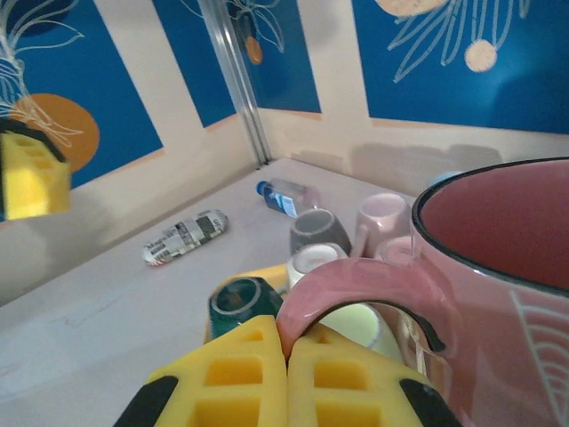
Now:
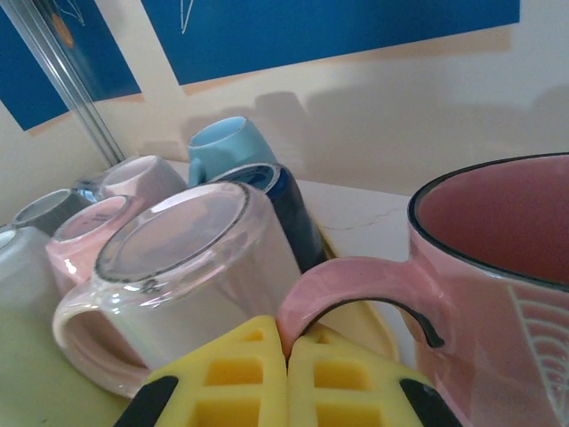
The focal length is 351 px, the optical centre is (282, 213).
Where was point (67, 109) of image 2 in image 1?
[235, 111]
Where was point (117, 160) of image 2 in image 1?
[266, 159]
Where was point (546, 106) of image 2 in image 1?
out of view
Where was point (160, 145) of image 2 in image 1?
[320, 156]
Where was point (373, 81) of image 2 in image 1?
out of view
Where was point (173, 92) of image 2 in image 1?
[359, 120]
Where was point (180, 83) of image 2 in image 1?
[371, 116]
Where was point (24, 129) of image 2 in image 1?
[204, 126]
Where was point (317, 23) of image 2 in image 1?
[548, 107]
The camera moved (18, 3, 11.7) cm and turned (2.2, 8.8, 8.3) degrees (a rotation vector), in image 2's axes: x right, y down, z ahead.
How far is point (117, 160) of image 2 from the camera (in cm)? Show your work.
In image 1: (266, 159)
Lens distortion: small
With the camera's turn undone = (266, 159) rotated by (-2.2, -8.8, -8.3) degrees = (205, 179)
Parallax in x = 205 − 117 = 88 px
Pixels from centre = 205 − 282 = -77 px
Depth = (focal length × move right − pixels from centre × move ahead) / parallax = (351 × 18 − (-77) × 11.7) / 88 = (6318 − (-900.9)) / 88 = 7218.9 / 88 = 82.0 cm
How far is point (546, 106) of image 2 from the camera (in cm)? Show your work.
In image 1: out of view, so can't triangulate
Estimated depth ≈ 23.4 cm
